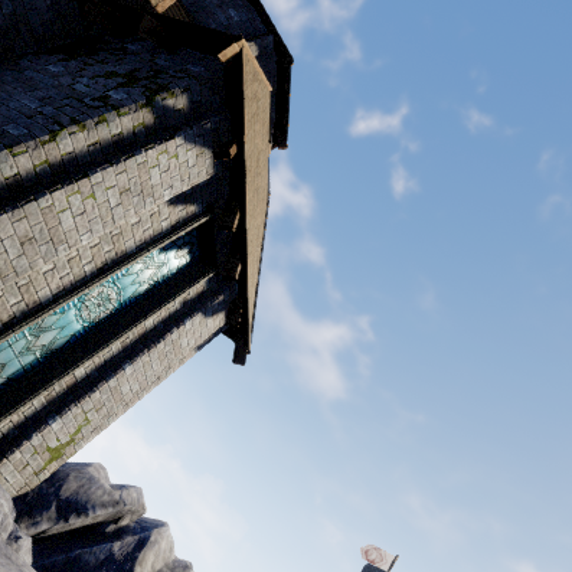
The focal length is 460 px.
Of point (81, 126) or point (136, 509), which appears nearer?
point (81, 126)

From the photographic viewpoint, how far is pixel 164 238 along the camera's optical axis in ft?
25.8

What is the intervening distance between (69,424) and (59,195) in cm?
425

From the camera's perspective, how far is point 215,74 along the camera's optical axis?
7206 mm

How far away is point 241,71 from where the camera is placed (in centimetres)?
686

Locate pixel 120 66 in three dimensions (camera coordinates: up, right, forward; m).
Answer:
(3.48, -2.66, 7.19)

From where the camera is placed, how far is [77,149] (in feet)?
19.2

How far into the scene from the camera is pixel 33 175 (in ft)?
18.2

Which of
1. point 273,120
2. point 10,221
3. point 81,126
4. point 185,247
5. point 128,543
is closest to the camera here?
point 10,221

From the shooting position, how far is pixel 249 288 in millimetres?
10607

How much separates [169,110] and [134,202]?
57.4 inches

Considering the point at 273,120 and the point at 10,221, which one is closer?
the point at 10,221

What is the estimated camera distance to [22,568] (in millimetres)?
5791

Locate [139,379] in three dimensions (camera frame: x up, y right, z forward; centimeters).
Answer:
(-182, -290, 889)

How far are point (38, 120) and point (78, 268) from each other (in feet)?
6.97

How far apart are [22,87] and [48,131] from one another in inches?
63.4

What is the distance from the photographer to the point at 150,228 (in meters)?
7.58

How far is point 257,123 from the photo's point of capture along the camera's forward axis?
9.06 m

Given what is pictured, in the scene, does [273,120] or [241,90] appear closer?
[241,90]

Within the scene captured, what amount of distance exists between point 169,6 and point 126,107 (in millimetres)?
5863

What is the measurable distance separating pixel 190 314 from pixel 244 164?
3.29 m

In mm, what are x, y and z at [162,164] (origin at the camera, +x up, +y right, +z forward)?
(1832, -1896, 6868)

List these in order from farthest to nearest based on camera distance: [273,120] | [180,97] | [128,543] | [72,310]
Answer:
[273,120] > [128,543] > [72,310] > [180,97]
